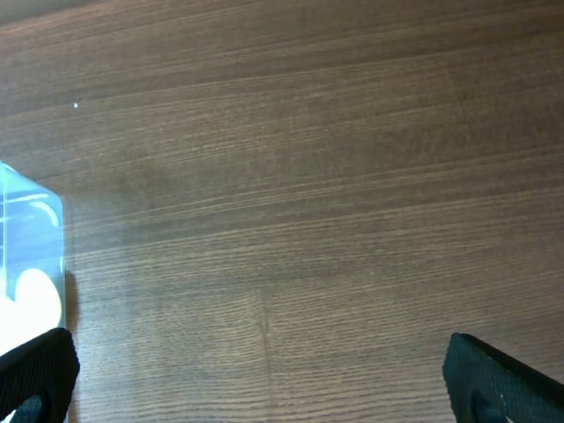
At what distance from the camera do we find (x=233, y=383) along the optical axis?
0.815 feet

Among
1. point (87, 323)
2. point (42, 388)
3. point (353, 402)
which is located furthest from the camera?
point (87, 323)

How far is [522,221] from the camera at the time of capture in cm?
26.3

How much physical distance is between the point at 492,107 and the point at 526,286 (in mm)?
127

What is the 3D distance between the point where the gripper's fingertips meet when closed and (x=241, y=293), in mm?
170

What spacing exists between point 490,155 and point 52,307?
0.327 meters

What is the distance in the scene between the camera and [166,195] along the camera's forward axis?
0.283 meters

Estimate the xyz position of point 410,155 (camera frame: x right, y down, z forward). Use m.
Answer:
(0.092, -0.040, 0.279)

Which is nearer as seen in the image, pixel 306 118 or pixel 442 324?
pixel 442 324

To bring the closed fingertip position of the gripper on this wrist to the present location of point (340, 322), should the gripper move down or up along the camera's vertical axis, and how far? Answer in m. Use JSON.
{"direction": "down", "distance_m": 0.039}

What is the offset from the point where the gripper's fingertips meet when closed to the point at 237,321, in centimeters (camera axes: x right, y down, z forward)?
(-2.4, 4.0, 16.3)

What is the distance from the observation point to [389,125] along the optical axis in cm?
28.5

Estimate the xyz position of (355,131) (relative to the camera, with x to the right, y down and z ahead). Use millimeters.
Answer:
(54, -60, 286)

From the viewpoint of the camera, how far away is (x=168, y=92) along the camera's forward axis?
0.304 m

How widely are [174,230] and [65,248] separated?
86 millimetres

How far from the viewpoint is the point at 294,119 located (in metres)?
0.291

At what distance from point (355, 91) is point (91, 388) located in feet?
0.939

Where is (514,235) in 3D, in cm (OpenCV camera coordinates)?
(15.4, 1.6, 26.1)

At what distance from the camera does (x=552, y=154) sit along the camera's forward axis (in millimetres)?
273

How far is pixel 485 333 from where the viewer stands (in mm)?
247

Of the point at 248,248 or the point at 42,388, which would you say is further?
the point at 248,248

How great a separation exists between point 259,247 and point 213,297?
4.7 cm

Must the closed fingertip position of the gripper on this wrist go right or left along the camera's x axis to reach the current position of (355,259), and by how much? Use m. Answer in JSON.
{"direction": "right", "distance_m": 0.055}

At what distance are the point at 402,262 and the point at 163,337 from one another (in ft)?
0.559

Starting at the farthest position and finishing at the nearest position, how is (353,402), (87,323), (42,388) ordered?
1. (87,323)
2. (353,402)
3. (42,388)

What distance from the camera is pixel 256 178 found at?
28.2cm

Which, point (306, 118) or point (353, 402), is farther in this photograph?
point (306, 118)
